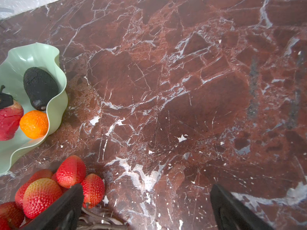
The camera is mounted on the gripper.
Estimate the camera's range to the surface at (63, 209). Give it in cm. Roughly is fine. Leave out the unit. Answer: 7
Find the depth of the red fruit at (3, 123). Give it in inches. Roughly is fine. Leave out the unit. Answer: 8
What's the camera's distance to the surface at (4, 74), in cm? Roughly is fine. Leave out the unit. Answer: 25
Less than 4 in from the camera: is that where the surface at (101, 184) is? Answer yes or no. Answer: No.
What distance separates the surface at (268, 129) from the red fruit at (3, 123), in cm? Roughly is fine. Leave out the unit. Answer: 40
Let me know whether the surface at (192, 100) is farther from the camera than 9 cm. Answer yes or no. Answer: Yes.
